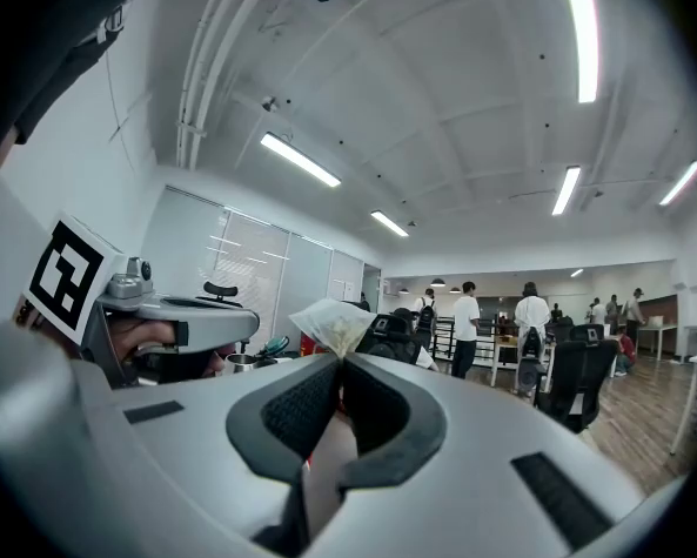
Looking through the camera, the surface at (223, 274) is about 2.39m away.
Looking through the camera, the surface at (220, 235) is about 2.33m away.
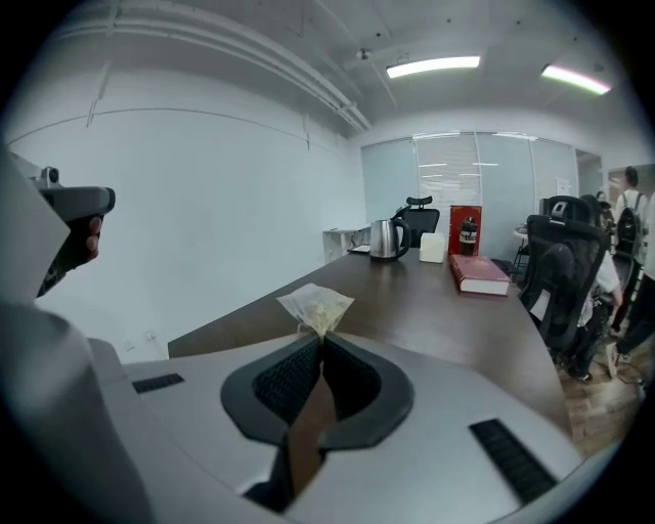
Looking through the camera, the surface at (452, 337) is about 0.26m away.
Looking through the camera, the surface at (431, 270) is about 0.59m away.
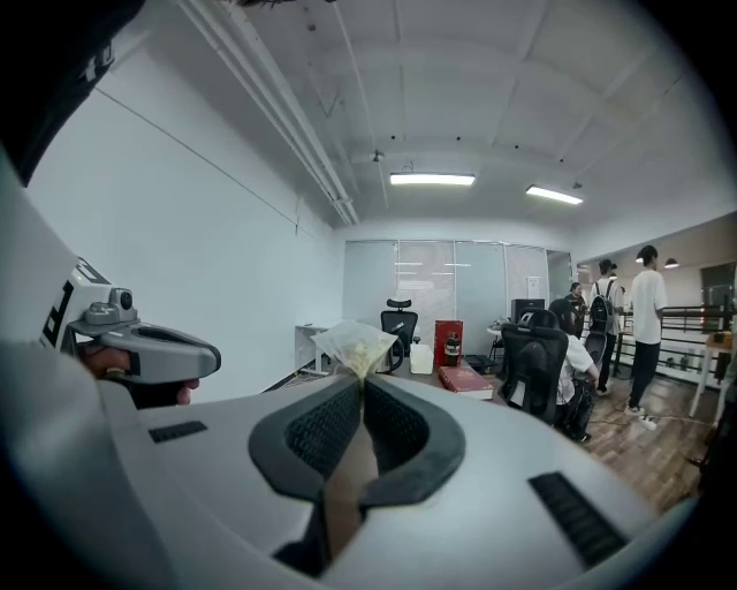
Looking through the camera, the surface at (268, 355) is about 1.88m away.
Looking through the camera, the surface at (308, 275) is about 2.73m away.
